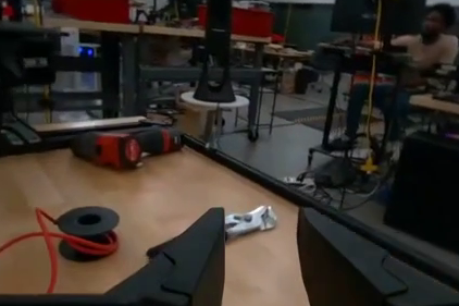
> How far does the small black spool sit to either side of the jaws, in inches? Leave out the unit. Count right as positive.
-6.9
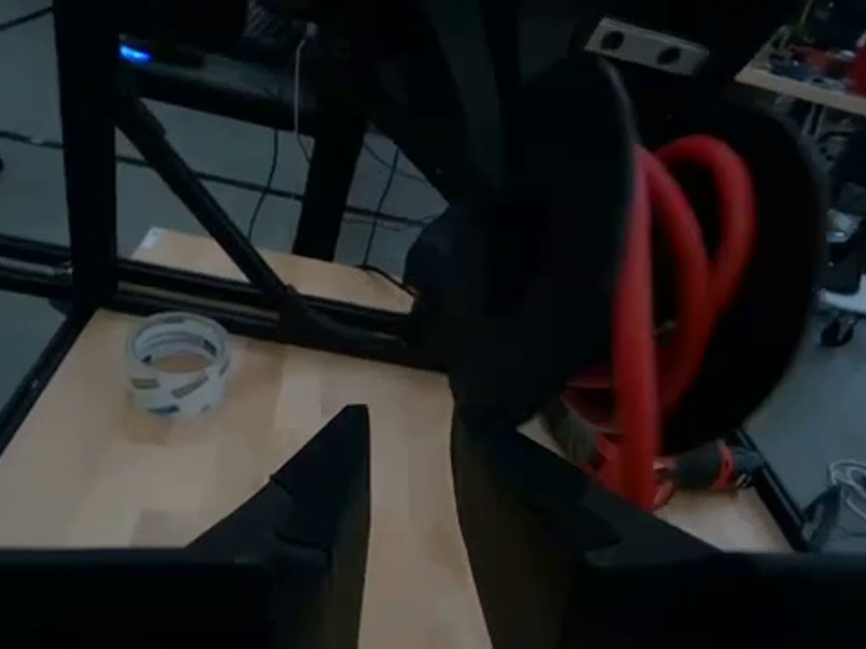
> How far does the tape roll sit to either side of the jaws, in inches? Leave out the unit. Count right as positive.
-6.6
